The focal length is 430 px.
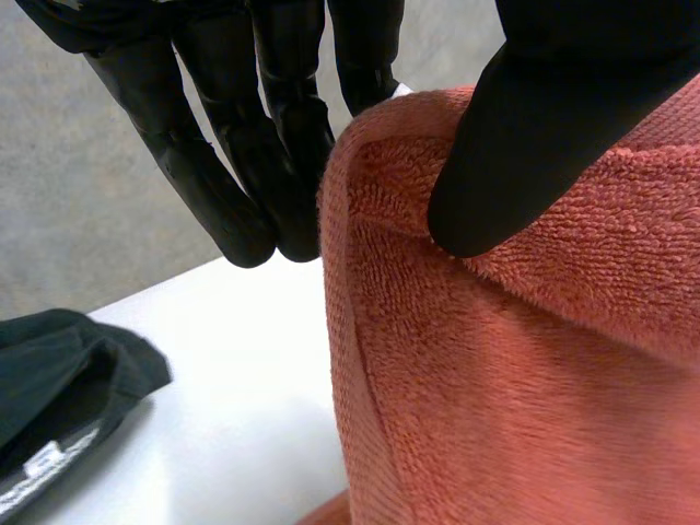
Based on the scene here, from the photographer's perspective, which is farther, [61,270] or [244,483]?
[61,270]

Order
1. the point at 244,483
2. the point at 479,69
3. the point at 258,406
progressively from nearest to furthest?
the point at 244,483, the point at 258,406, the point at 479,69

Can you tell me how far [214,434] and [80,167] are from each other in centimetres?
42.1

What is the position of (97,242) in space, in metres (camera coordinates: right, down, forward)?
(-0.340, -0.032, 0.572)

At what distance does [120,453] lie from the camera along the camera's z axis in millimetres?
303

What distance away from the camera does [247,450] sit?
0.933ft

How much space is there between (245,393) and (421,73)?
0.602m

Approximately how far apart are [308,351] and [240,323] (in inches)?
4.20

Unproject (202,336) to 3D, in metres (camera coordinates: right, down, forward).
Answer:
(-0.151, 0.072, 0.437)

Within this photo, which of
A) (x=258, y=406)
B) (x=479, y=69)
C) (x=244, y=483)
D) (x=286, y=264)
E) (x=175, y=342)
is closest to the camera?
(x=244, y=483)

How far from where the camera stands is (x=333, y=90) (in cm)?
65.7

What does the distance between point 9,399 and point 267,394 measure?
170mm

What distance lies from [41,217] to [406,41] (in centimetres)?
58.5

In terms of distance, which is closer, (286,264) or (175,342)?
(175,342)

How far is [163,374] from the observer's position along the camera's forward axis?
37.3 centimetres

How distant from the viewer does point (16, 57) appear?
1.587ft

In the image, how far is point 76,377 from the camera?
30.0 centimetres

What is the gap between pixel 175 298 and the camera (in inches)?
21.72

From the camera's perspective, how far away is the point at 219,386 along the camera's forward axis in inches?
13.85

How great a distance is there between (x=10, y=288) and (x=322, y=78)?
0.510 metres

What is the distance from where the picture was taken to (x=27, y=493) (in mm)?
264

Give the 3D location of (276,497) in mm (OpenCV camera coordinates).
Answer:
(-44, 135, 250)

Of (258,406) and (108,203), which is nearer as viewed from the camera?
(258,406)
